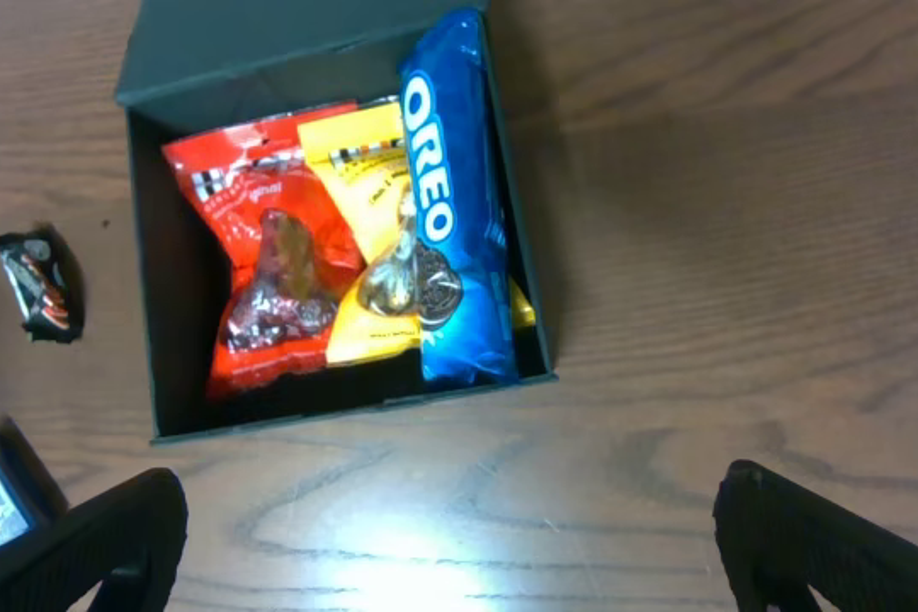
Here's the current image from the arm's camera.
* **gripper advance to level with the blue Oreo pack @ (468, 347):** 139 mm
* **side shift to align with the blue Oreo pack:** 9 mm to the right
* **the small dark sweet @ (36, 260) forward separation from the fingertips along the gripper's pointing direction:** 260 mm
